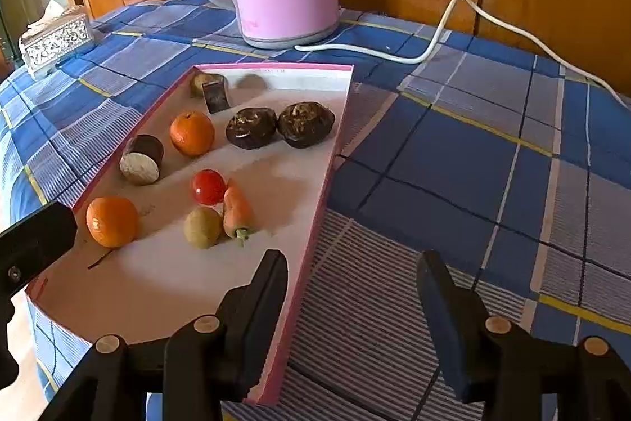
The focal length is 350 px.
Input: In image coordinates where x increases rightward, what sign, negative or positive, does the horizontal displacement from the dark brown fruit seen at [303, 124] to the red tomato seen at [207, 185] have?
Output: negative
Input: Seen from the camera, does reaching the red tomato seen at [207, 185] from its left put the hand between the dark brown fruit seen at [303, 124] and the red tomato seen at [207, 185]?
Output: no
